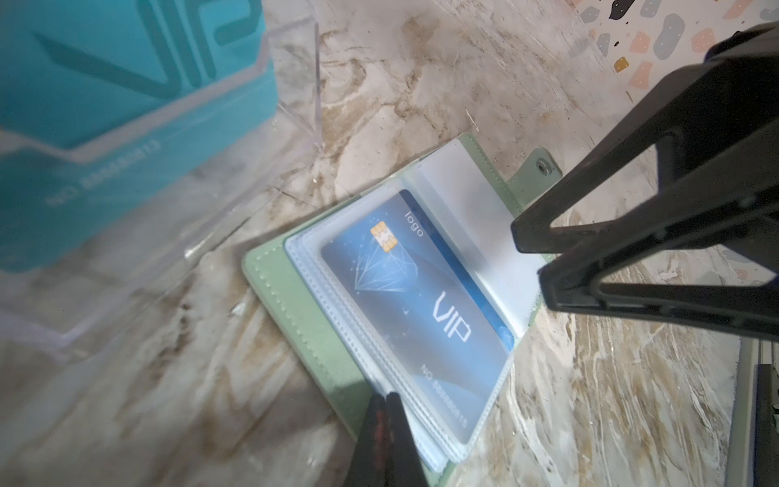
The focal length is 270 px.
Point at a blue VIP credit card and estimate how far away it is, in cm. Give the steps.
Position in the image: (393, 262)
Endpoints: (361, 218), (490, 395)
Size in pixels = √((490 - 361)² + (395 - 218)²) = 219 px
Real size ≈ 8.6 cm
Distance from the camera = focal length · real size / size in pixels = 270 · 8.6 / 219 = 10.6 cm
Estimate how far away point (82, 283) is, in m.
0.073
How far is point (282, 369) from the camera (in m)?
0.091
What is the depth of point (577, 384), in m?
0.160
